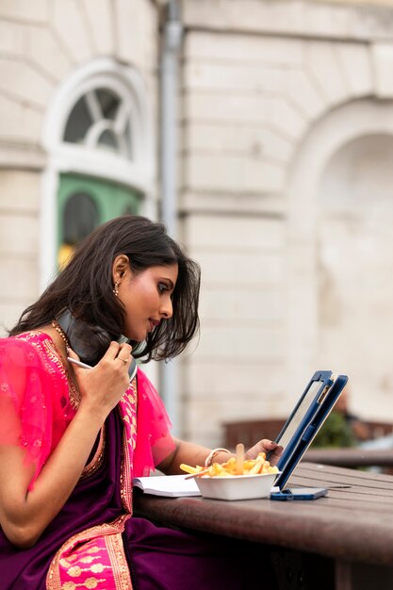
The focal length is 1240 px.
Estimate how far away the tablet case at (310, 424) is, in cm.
308.0
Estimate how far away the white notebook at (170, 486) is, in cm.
324.6
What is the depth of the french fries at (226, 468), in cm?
298.2
